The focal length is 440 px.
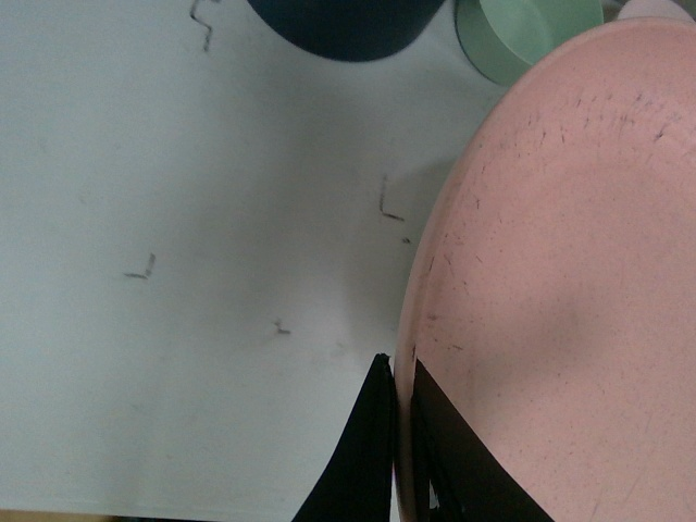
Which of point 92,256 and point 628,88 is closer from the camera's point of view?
point 628,88

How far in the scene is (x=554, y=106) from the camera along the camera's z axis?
13.8cm

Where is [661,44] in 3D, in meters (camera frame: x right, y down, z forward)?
(0.107, -0.076, 0.147)

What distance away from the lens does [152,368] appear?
249 mm

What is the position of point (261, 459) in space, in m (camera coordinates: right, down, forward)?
(-0.052, 0.115, 0.259)

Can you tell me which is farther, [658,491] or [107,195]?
[107,195]

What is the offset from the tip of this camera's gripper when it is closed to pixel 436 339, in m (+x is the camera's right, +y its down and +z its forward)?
(0.016, -0.001, 0.018)

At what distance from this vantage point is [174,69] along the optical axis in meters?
0.279

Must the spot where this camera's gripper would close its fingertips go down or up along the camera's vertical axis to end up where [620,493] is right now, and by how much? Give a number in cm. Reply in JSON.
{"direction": "down", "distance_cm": 5.6}

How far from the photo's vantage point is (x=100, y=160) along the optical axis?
25.8 centimetres

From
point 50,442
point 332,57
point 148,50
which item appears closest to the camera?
point 50,442

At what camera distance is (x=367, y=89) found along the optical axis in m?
0.318

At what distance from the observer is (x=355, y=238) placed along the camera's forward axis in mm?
297

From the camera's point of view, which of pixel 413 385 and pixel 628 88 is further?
pixel 628 88

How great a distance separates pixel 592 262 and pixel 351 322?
165 millimetres

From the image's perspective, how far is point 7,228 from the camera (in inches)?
9.38

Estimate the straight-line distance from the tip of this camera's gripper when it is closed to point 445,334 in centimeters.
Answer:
2.7

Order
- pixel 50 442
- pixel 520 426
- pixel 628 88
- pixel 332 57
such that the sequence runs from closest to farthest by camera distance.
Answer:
pixel 520 426 < pixel 628 88 < pixel 50 442 < pixel 332 57

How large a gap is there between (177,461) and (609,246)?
242 millimetres

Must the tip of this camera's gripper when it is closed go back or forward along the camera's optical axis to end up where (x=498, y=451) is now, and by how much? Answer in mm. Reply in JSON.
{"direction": "forward", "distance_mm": 26}

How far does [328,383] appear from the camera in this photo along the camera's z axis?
0.911ft

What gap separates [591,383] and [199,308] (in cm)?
20.8

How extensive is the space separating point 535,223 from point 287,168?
189mm

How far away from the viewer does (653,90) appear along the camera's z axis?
0.516 ft

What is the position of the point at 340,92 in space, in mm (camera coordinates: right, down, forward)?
(-5, -125, 312)

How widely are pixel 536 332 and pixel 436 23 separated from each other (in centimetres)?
30.3

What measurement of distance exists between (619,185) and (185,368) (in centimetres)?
23.6
